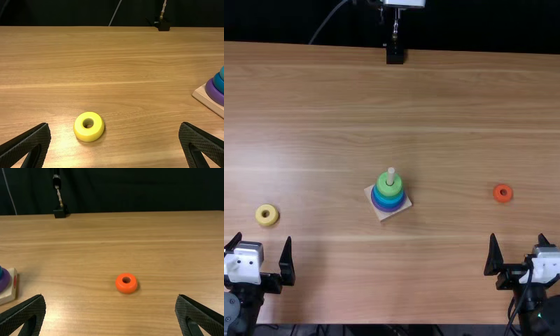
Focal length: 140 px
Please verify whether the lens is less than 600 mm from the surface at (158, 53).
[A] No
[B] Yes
B
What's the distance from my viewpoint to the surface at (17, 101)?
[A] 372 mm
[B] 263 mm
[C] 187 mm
B
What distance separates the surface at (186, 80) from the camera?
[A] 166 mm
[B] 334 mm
B
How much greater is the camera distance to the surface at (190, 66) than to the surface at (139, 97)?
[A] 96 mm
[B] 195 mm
A
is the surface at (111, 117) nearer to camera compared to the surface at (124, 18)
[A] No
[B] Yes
B
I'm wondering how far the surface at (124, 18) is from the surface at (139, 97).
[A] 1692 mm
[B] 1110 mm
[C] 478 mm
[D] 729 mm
C
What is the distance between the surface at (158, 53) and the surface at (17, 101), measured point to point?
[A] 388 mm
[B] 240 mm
A
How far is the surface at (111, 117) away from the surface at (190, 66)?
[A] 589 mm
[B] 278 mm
B
